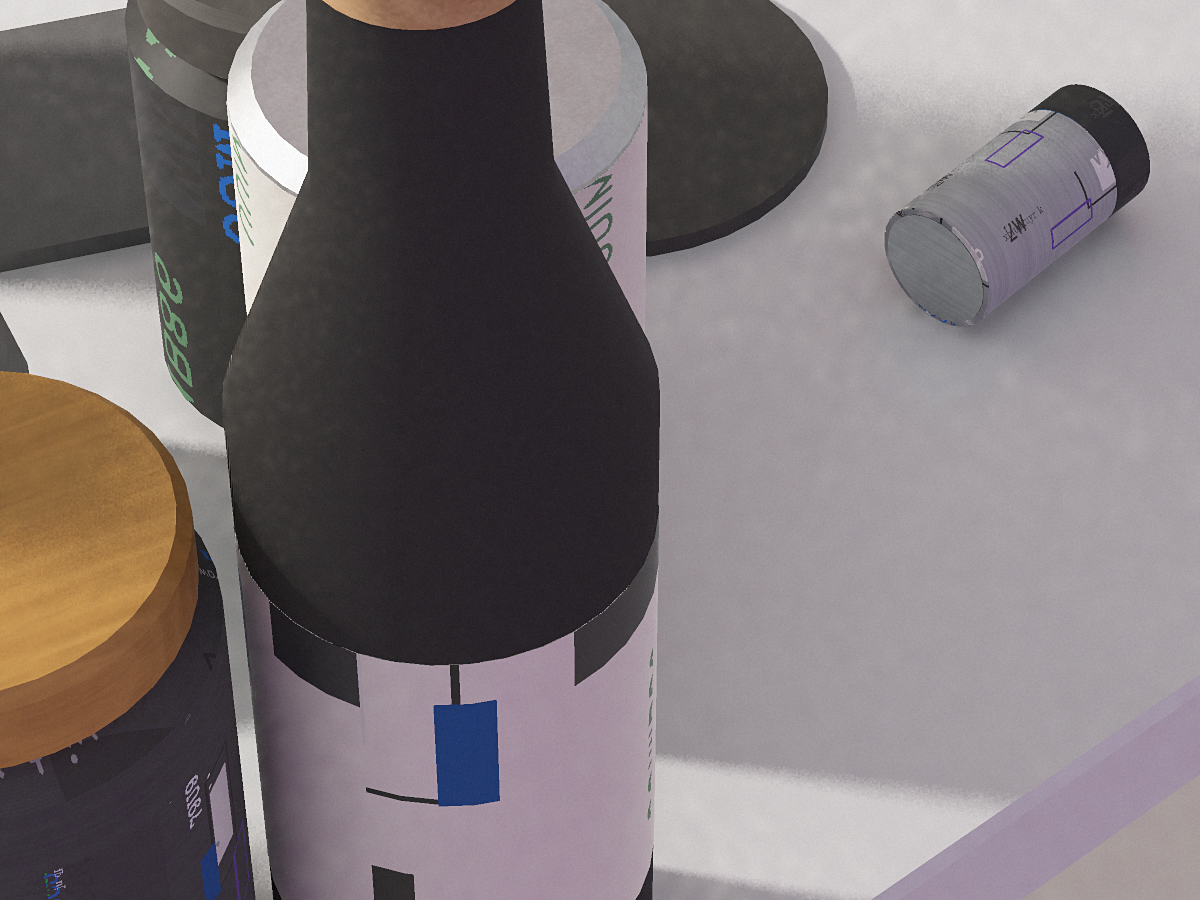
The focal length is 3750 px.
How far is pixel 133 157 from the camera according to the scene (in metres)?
0.75

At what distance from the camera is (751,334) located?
0.72 metres

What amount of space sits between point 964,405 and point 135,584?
0.25 meters

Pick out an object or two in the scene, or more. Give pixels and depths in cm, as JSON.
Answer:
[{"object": "battery", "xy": [1017, 205], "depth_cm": 70.9}]

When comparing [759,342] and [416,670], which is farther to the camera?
[759,342]

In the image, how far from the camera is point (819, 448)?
0.70 meters

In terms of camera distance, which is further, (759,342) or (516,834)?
(759,342)

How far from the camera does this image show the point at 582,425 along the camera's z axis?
0.49 meters

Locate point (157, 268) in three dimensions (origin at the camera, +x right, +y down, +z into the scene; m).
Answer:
(-0.081, -0.033, 0.684)

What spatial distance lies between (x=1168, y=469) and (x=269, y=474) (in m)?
0.24

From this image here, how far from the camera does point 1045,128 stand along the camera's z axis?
721 millimetres

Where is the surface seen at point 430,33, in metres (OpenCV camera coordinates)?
(-0.020, -0.050, 0.450)

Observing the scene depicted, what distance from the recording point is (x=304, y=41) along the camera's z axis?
59.0 centimetres

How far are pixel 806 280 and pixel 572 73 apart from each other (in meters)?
0.15

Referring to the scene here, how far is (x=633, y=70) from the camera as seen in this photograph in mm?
588

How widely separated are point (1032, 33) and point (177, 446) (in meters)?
0.21

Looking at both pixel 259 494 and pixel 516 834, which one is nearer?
pixel 259 494

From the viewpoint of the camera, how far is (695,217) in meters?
0.74
